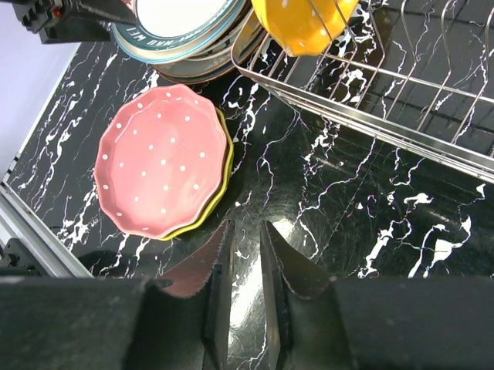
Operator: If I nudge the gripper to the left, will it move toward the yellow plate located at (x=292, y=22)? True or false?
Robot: false
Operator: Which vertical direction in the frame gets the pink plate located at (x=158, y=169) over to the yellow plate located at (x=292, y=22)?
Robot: up
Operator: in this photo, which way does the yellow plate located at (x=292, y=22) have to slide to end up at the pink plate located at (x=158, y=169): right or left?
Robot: left
